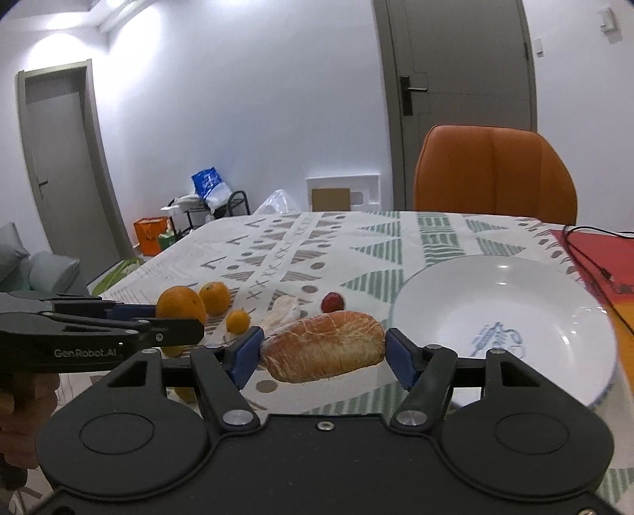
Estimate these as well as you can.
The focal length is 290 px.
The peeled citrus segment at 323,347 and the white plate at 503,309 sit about 23 centimetres from each other.
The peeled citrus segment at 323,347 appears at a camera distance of 11 centimetres.
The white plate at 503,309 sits 25 centimetres from the camera.
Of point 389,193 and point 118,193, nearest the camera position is point 389,193.
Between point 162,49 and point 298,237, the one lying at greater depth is point 162,49.
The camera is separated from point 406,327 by 22 centimetres.
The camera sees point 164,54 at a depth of 157 centimetres.
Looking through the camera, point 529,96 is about 116 centimetres away.
